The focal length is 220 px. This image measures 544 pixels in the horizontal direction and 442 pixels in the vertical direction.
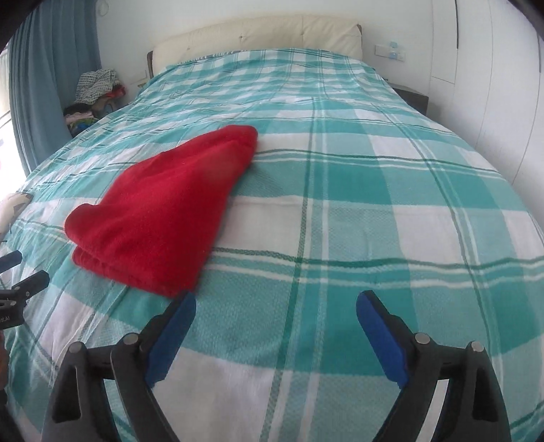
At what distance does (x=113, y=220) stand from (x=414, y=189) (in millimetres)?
327

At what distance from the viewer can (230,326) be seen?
138mm

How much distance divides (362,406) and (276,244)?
0.147 m

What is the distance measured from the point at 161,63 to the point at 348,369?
6.751 feet

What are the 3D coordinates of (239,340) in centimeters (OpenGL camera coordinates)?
(-2.2, -7.9, -13.0)

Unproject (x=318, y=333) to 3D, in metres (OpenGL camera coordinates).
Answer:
(0.031, -0.074, -0.129)

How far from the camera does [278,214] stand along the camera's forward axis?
0.722 ft

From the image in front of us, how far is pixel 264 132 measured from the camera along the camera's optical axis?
36.1 centimetres

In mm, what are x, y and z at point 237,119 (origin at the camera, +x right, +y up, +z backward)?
(-75, 223, -440)

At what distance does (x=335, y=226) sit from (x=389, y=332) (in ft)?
0.453

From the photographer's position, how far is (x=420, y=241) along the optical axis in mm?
176

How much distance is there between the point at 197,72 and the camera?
115.6 centimetres

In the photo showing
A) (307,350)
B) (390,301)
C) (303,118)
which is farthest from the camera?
(303,118)

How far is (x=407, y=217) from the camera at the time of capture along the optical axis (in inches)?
7.76

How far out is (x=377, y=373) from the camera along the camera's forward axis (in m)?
0.101

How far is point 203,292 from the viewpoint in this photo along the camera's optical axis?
15.8 centimetres

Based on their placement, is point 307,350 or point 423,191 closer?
point 307,350

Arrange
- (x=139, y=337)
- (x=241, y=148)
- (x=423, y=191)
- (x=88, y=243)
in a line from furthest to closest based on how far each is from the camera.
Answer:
1. (x=241, y=148)
2. (x=423, y=191)
3. (x=88, y=243)
4. (x=139, y=337)

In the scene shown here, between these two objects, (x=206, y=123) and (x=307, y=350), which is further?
(x=206, y=123)

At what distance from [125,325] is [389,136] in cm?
43.3

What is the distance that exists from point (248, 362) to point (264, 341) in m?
0.018

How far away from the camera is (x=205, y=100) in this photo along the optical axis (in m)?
0.764

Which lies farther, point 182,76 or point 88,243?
point 182,76
